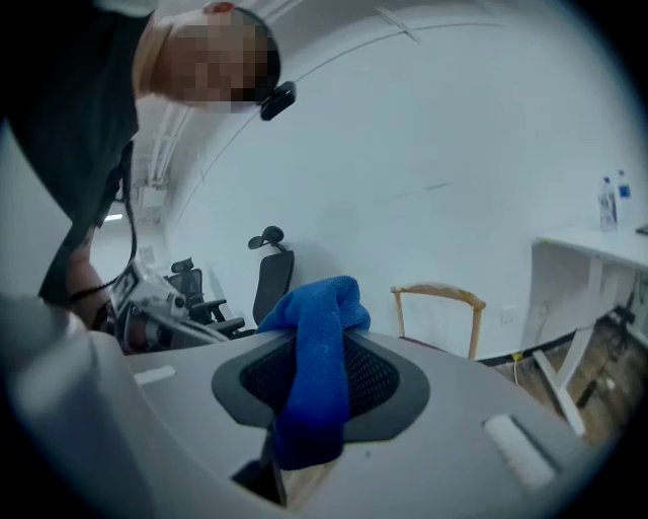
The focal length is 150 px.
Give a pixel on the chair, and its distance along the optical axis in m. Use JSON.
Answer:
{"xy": [439, 292], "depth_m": 0.506}

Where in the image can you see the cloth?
(316, 376)

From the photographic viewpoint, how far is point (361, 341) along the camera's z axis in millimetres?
83

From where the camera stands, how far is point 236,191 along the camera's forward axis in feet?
4.055

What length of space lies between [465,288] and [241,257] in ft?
5.629

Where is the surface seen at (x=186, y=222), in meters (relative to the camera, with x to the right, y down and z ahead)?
(-2.364, -0.569, 2.071)

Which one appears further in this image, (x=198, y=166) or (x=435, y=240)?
(x=198, y=166)

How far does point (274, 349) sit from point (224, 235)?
1.779 m

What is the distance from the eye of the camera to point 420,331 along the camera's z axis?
2.422 ft

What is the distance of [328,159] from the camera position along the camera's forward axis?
2.628ft

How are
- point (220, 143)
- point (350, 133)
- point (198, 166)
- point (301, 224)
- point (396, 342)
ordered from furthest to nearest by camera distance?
point (198, 166) → point (220, 143) → point (301, 224) → point (350, 133) → point (396, 342)

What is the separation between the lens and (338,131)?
0.733 meters

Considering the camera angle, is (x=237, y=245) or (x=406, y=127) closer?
(x=406, y=127)

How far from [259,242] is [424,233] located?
35.18 inches

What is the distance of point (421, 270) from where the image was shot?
0.695m

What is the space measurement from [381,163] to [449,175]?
0.334 meters

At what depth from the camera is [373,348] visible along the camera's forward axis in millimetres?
75

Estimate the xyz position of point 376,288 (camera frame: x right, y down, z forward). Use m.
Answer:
(0.291, 0.185, 0.831)

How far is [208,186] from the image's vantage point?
149.0cm
